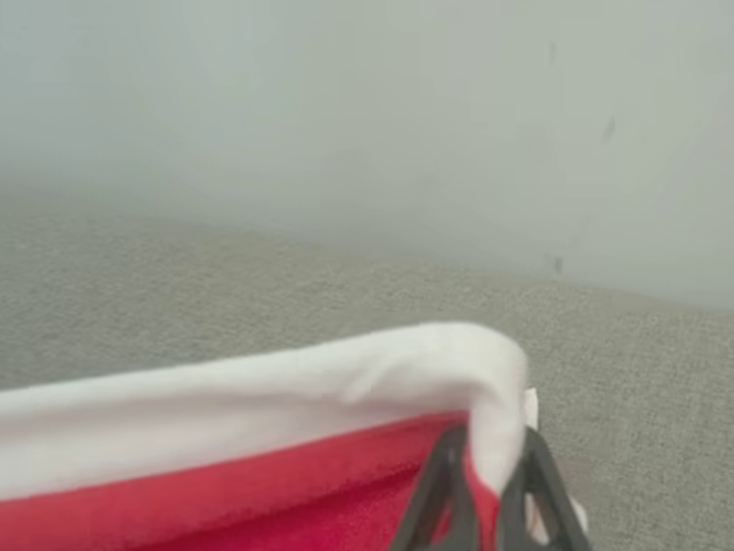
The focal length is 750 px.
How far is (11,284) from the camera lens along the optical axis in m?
0.237

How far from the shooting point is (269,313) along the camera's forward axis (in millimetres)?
222

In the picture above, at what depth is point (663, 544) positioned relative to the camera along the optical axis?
0.492 feet

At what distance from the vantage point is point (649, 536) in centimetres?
15.2

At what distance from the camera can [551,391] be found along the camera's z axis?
0.190 metres

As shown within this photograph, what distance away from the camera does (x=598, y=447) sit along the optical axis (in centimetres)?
17.4
